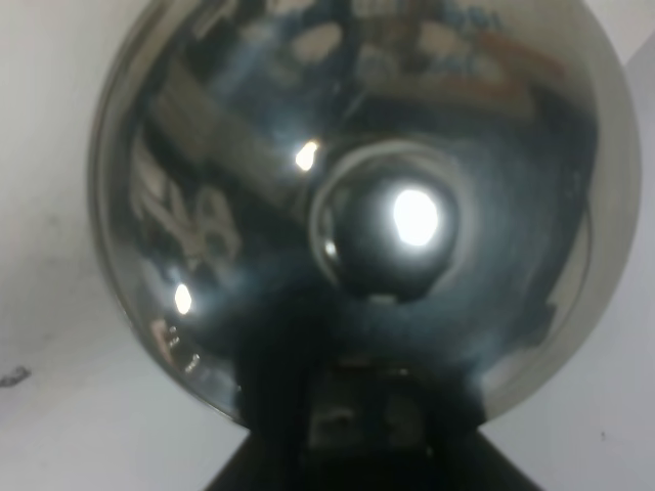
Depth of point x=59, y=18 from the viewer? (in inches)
roughly 7 inches
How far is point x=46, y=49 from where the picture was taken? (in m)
roughly 0.17 meters
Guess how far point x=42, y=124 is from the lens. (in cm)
roughly 18 centimeters
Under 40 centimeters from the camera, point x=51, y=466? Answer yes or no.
yes
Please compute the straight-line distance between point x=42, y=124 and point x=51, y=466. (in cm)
roughly 19 centimeters
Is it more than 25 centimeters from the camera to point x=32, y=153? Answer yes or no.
no
